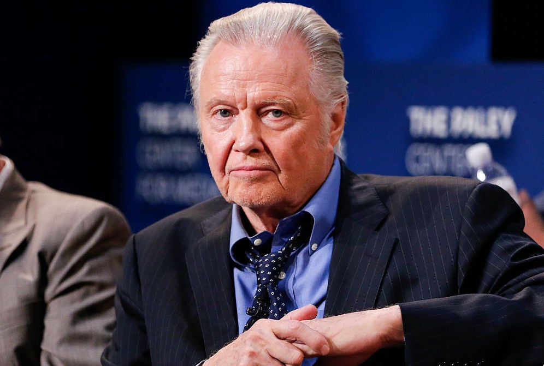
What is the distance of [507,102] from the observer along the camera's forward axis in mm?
7020

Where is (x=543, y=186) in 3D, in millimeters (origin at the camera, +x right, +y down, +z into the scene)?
(1211, 17, 6746)

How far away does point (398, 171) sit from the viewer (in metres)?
7.53

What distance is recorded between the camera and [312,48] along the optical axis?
3.50 m

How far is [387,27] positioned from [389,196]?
5191mm

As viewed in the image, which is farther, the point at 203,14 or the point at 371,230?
the point at 203,14

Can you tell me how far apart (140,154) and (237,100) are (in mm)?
5924

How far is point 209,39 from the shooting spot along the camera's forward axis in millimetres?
3668

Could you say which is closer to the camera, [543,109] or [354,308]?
[354,308]

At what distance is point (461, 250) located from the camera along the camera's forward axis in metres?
3.27

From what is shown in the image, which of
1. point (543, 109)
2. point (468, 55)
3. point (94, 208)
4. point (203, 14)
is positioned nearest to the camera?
point (94, 208)

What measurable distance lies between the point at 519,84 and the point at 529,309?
4149mm

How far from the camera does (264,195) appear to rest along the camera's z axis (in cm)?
341

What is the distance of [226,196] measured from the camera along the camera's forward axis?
11.5 ft

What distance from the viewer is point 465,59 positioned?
840cm

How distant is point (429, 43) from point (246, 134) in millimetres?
5309

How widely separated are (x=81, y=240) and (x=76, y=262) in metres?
0.08

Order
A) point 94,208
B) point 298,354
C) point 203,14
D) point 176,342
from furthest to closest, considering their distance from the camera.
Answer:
1. point 203,14
2. point 94,208
3. point 176,342
4. point 298,354

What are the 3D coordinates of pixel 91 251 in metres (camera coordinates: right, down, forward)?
(-0.49, 0.19, 4.11)

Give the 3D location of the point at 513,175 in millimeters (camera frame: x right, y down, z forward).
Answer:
(1094, -32, 6852)

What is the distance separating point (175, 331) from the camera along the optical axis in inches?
137

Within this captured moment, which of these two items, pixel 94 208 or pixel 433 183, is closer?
pixel 433 183

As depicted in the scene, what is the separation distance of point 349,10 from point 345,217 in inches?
216
